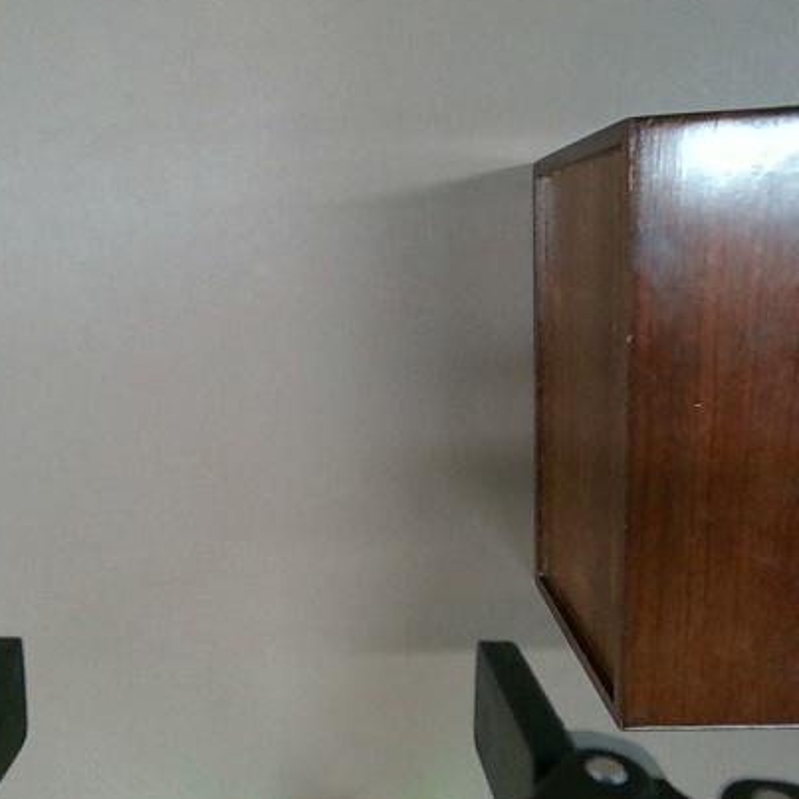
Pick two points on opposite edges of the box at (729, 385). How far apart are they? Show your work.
Real size ≈ 34.0 cm
Edge pixels: (729, 112), (729, 724)
Size in the image = 724 - 112 = 612 px
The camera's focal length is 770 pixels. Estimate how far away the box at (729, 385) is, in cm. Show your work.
Distance = focal length × real size / size in the image = 770 × 34.0 / 612 = 42.8 cm
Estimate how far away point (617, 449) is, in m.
0.43
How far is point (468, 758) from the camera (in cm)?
68.9
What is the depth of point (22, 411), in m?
0.66
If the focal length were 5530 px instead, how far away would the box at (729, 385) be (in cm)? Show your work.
Distance = focal length × real size / size in the image = 5530 × 34.0 / 612 = 307.2 cm
